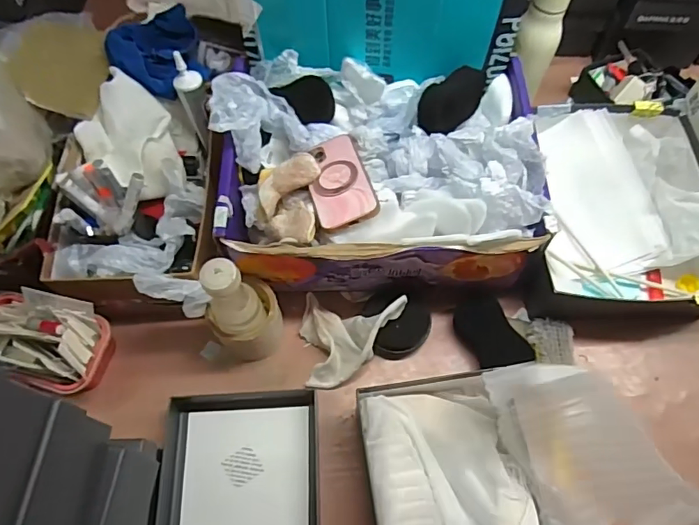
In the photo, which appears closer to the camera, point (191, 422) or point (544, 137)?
point (191, 422)

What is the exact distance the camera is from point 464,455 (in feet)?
1.717

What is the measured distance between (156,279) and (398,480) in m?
0.359

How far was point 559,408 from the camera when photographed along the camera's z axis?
23.90 inches

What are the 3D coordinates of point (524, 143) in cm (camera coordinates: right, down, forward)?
(20.9, -14.0, 59.5)

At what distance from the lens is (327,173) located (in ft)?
2.076

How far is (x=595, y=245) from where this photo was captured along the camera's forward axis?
750 mm

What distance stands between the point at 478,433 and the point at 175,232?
0.437 m

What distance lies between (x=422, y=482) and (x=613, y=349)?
1.150 feet

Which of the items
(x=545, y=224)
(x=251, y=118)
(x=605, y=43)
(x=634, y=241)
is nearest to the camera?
(x=545, y=224)

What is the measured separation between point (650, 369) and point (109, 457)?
66.3 cm

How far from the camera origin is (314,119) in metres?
0.715

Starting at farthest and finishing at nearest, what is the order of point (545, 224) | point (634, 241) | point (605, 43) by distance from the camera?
point (605, 43) → point (634, 241) → point (545, 224)

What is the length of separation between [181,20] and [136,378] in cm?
52.0

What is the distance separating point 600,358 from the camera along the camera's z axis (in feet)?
2.141

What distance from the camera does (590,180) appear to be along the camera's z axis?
754mm

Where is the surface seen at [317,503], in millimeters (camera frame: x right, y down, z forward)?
(-39, 294, 584)

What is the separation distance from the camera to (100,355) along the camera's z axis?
0.620 m

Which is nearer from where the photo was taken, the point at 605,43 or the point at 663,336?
the point at 663,336

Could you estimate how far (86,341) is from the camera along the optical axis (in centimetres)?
60.1

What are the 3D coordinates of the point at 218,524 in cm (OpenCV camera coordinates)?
(-15.5, 31.1, 57.0)

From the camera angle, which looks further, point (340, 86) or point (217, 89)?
point (340, 86)

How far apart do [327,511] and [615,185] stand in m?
0.613
